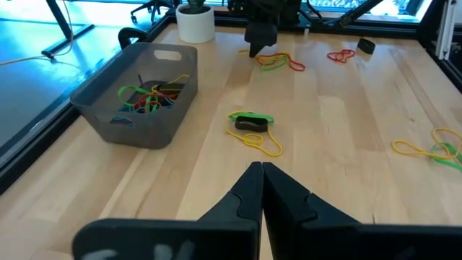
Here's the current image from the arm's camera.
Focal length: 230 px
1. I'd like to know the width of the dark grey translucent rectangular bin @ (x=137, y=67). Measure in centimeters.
It's about 21.8 cm across.
